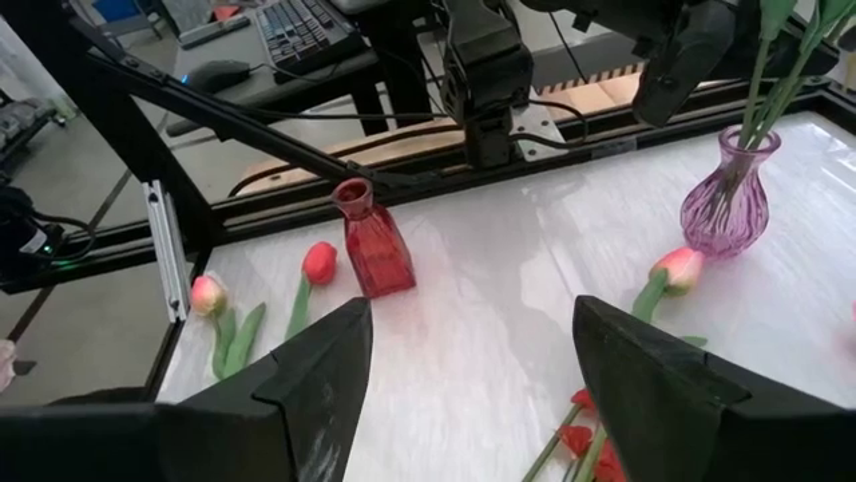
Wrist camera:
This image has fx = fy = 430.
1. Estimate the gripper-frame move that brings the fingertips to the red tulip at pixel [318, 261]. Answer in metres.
left by 0.128 / down by 0.116 / forward by 0.307
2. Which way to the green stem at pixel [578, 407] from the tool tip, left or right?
right
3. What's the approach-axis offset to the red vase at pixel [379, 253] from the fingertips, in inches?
10.6
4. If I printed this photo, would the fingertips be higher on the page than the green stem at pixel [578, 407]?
yes
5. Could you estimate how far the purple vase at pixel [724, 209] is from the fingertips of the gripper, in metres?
0.316
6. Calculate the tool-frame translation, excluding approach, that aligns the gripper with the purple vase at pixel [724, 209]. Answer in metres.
right by 0.216 / down by 0.038
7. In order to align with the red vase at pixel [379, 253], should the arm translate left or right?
left
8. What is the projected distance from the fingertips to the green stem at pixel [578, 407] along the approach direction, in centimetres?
15.3
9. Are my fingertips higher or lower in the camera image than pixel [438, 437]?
higher
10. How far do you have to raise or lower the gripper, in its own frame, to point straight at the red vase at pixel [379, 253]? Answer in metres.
down by 0.092
